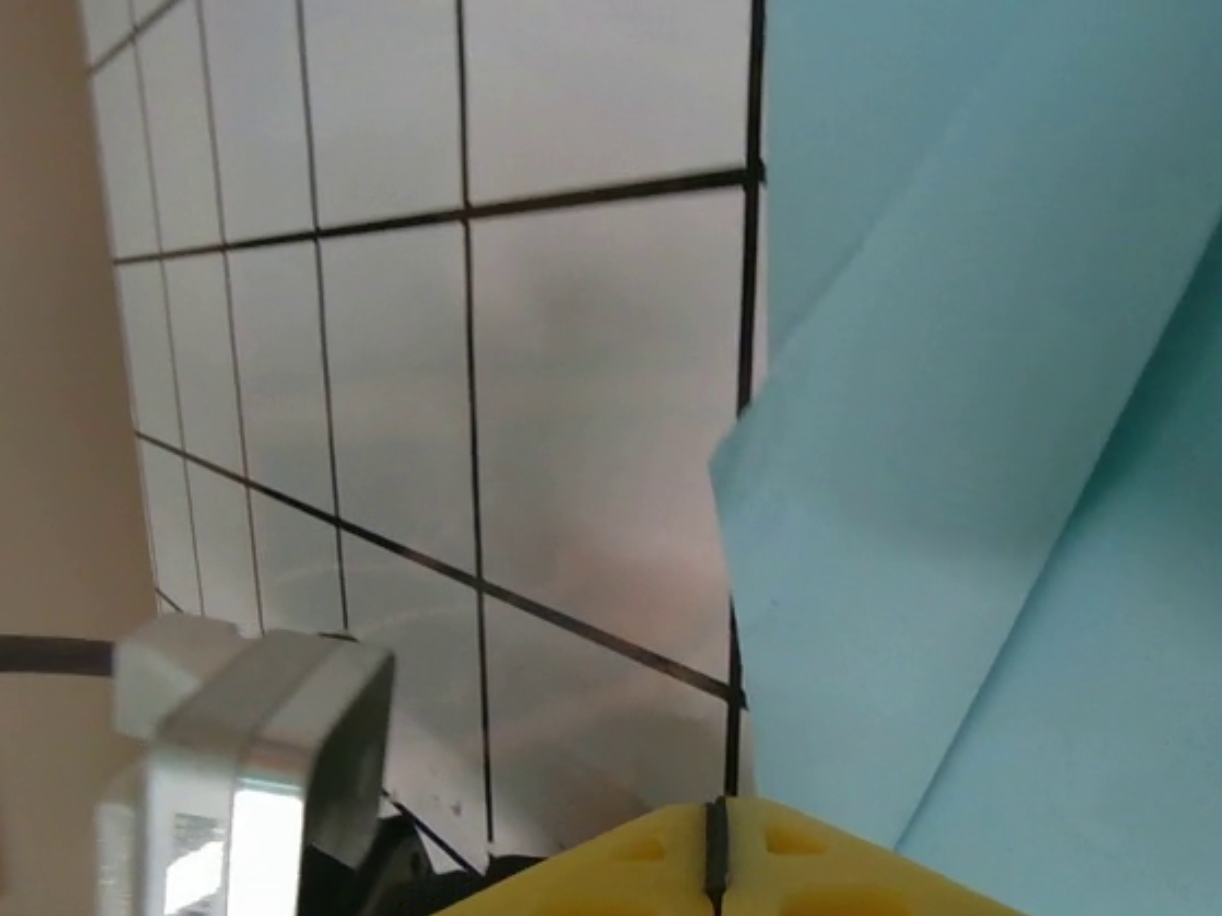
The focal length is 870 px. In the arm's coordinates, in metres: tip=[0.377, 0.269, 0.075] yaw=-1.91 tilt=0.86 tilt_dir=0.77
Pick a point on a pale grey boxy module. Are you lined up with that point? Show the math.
Pale grey boxy module: at (241, 820)
Where the gripper would land if lowered straight down: (996, 714)
Error right in the picture ≈ -0.075 m
Error up in the picture ≈ -0.012 m
Picture right, in the arm's axes = (cos(yaw), sin(yaw)) = (cos(-1.91), sin(-1.91)) = (-0.333, -0.943)
Picture up, in the arm's axes = (-sin(yaw), cos(yaw)) = (0.943, -0.333)
Move = error right × picture right + error up × picture up = -0.075 × (-0.333, -0.943) + (-0.012) × (0.943, -0.333) = (0.014, 0.075) m
New position = tip + move = (0.377, 0.269) + (0.014, 0.075) = (0.391, 0.344) m
Distance to move = √(0.014² + 0.075²) = 0.076 m
Lined up (within 0.02 m)? 0.076 ≥ 0.02, so no
